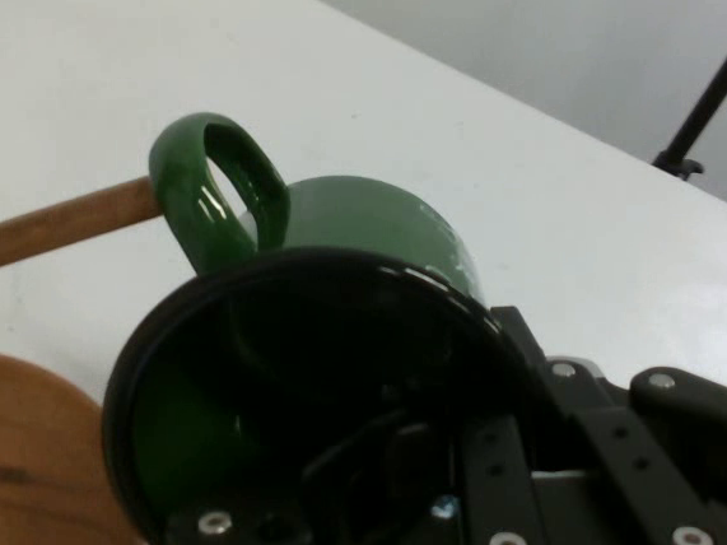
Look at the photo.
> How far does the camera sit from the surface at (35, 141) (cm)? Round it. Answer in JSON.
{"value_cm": 41}
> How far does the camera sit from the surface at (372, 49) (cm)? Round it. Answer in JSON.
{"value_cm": 58}
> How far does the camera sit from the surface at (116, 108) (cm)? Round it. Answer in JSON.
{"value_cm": 45}
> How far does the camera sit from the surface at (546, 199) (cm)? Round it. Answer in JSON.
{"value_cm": 51}
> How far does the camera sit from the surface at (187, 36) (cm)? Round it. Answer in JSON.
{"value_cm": 52}
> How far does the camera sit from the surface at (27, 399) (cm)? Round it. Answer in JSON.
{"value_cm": 30}
